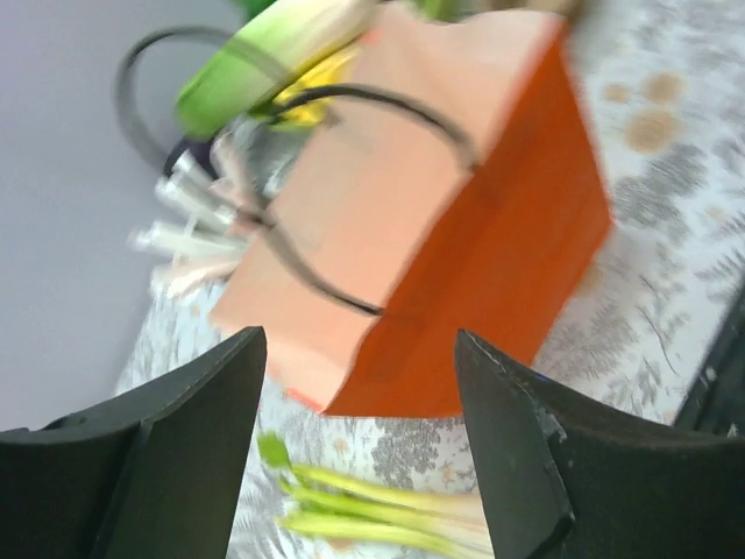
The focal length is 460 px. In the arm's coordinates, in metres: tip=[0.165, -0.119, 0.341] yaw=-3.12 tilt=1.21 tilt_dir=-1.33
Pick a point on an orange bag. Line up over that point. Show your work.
Orange bag: at (448, 245)
Where the gripper would land: (537, 385)
Error right in the picture ≈ 0.006 m, ignoring height (the point only appears left of the landing spot because of the viewpoint)
Error up in the picture ≈ 0.056 m
Picture right, in the arm's axes = (cos(yaw), sin(yaw)) = (cos(-3.12), sin(-3.12)) = (-1.000, -0.022)
Picture up, in the arm's axes = (-sin(yaw), cos(yaw)) = (0.022, -1.000)
Move = error right × picture right + error up × picture up = 0.006 × (-1.000, -0.022) + 0.056 × (0.022, -1.000) = (-0.005, -0.056) m
Goal = tip + move = (0.165, -0.119) + (-0.005, -0.056) = (0.160, -0.175) m
Distance to move = √((-0.005)² + (-0.056)²) = 0.056 m
Already lined up (within 0.02 m)? 0.056 ≥ 0.02, so no
